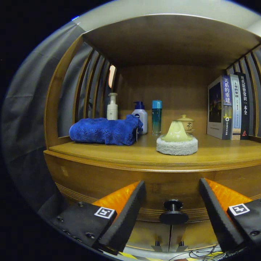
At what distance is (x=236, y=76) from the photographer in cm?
21.8

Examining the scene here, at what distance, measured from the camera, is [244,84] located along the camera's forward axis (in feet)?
0.693

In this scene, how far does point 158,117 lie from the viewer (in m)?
0.456

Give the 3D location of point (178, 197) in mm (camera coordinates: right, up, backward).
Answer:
(59, -112, -130)

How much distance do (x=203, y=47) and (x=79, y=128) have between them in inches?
21.55

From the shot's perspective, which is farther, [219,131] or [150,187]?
[219,131]

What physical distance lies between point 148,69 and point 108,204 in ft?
2.004

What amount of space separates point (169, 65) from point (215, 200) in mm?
615

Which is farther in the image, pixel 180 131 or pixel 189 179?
pixel 180 131

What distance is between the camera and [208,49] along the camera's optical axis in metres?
0.285

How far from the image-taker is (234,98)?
23.7 cm

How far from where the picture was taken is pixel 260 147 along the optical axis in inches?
5.10

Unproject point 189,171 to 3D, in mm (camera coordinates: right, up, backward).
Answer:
(71, -62, -125)

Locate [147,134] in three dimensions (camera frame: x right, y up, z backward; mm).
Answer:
(70, -17, -494)

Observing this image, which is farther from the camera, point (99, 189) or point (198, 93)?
point (198, 93)

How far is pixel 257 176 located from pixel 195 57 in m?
0.582

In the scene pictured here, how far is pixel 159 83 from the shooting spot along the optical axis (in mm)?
500

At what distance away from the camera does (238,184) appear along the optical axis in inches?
3.90

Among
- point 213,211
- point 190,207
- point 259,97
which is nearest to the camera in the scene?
point 213,211

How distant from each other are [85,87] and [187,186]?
442mm

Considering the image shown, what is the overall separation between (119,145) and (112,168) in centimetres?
10.8

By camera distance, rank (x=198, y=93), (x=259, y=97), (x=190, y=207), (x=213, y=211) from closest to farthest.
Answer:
1. (x=213, y=211)
2. (x=190, y=207)
3. (x=259, y=97)
4. (x=198, y=93)

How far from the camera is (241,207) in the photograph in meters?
0.036
